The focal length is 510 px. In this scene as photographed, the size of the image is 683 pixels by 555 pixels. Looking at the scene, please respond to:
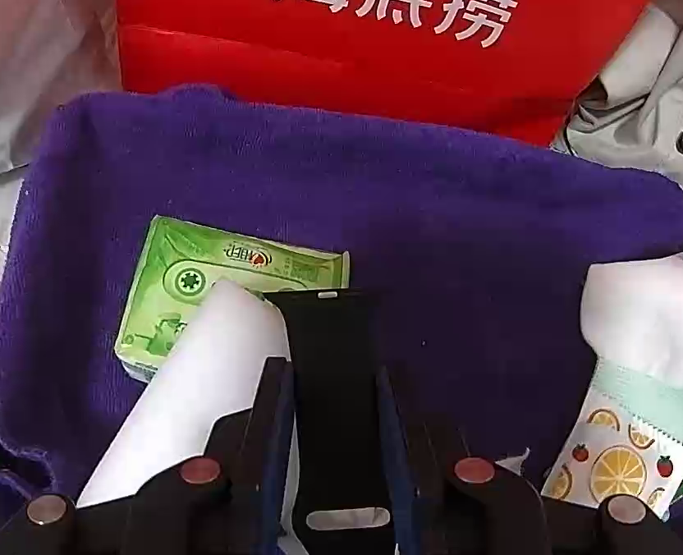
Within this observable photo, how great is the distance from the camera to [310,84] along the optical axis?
20.9 cm

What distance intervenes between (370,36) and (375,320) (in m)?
0.123

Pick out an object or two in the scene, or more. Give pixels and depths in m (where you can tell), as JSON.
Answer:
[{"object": "rolled white tissue", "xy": [186, 400], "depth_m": 0.119}, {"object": "fruit-print sachet", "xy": [621, 465], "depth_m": 0.174}, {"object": "white sock", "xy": [654, 326], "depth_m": 0.185}, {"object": "green tissue pack", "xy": [204, 278]}, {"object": "purple towel", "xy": [424, 211], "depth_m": 0.231}]

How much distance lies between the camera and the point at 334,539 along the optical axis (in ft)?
0.375

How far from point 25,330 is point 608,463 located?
0.217 metres

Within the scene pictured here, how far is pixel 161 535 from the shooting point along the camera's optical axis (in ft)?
0.212

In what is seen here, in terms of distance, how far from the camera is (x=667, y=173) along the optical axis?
25.3 cm

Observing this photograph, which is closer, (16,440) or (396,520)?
(396,520)

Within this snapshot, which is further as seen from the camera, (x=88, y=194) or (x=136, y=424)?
(x=88, y=194)

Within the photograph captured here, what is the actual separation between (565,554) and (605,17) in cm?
20.8

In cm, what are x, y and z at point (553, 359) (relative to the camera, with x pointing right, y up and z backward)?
(9.7, -3.8, -21.5)

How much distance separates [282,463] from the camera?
9.2 cm

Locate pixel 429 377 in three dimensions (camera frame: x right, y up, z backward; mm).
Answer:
(35, -40, -196)

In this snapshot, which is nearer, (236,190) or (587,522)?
(587,522)

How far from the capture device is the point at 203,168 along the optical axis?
195 millimetres

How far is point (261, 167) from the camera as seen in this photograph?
0.665 ft

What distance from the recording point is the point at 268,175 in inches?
8.07

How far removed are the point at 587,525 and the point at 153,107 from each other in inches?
7.58
